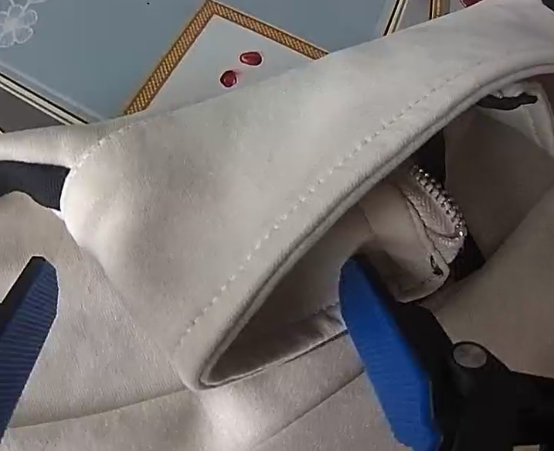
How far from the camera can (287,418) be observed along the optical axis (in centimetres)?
12.0

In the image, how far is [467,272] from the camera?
148 millimetres

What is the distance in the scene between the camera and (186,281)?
0.097 metres

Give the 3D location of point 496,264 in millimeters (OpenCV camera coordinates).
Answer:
(72, 15, 143)

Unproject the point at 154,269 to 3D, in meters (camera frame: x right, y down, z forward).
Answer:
(-0.026, 0.010, 0.100)

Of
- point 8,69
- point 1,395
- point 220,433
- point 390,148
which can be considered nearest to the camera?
point 1,395

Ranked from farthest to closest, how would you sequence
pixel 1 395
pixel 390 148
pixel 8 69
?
pixel 8 69
pixel 390 148
pixel 1 395

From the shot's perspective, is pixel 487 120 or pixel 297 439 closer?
pixel 297 439

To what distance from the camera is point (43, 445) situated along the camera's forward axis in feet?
0.363

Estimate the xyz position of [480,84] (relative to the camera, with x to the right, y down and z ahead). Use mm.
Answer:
(49, -31, 101)

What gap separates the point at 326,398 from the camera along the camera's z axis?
12.3 centimetres

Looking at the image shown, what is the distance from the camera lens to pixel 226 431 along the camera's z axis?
0.120m

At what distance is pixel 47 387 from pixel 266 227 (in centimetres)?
8.0

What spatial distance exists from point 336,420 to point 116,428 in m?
0.058

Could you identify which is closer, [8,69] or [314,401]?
[314,401]

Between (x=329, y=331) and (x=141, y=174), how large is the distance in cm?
6.2

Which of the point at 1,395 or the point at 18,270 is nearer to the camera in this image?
the point at 1,395

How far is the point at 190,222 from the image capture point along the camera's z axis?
102mm

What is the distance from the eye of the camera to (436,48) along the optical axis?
111 mm

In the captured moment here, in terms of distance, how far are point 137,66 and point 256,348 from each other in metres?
0.110

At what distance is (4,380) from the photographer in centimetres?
7.7

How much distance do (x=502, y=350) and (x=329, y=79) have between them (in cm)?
10.0

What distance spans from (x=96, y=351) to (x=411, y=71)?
0.365ft
